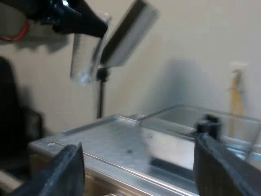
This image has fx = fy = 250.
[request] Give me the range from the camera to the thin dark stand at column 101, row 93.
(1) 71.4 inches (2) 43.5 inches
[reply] (2)
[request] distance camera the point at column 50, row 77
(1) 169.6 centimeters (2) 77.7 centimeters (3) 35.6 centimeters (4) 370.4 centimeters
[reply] (1)
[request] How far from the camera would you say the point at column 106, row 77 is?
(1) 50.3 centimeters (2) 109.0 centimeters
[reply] (2)
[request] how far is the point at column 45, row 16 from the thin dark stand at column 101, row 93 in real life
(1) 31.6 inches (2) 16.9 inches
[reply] (1)
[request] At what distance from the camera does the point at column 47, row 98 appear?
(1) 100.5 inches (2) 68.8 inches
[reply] (2)
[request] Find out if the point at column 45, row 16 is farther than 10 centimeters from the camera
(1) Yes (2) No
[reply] (1)
